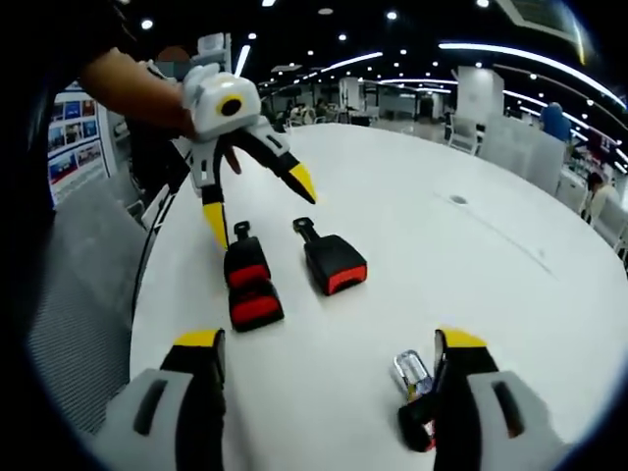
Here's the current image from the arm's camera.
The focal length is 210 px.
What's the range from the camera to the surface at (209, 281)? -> 23.3 cm.
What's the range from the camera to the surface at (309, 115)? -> 501.4 cm.
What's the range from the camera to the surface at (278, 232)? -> 30.9 cm.
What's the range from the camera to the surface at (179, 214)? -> 40.0 cm.
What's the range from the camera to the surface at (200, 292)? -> 21.8 cm.
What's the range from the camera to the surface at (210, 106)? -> 14.9 cm.
